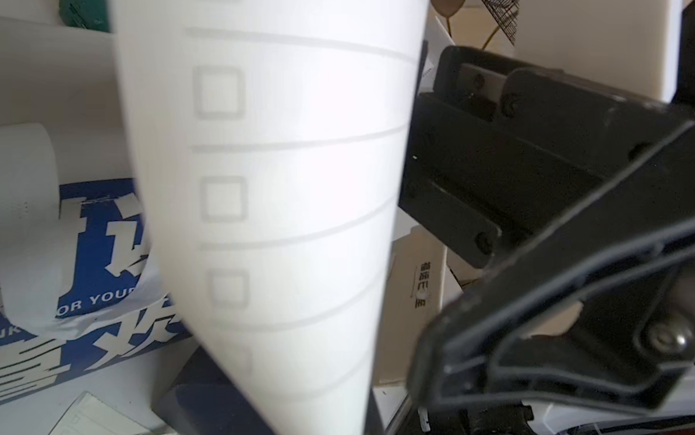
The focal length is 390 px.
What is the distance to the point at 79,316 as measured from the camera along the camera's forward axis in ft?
0.778

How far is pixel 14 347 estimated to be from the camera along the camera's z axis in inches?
9.26

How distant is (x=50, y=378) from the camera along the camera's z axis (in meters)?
0.294

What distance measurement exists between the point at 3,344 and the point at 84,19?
339 mm

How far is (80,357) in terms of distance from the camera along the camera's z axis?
11.50 inches

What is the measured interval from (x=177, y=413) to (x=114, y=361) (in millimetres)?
71

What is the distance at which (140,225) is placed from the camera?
23.6cm

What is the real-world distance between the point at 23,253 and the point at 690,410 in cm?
51.7

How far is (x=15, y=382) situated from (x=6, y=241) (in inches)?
6.06

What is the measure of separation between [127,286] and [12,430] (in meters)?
0.138

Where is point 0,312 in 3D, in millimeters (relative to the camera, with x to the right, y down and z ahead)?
(-182, 46, 210)

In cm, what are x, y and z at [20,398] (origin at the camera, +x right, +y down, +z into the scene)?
(-23.8, 12.1, 29.5)

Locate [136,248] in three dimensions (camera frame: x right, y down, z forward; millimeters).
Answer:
(-131, 17, 244)

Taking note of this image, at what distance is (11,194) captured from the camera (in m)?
0.161

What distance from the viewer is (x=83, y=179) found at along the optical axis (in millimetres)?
190

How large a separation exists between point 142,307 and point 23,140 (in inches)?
6.00

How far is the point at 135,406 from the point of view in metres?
0.338

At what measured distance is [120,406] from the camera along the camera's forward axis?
13.06 inches
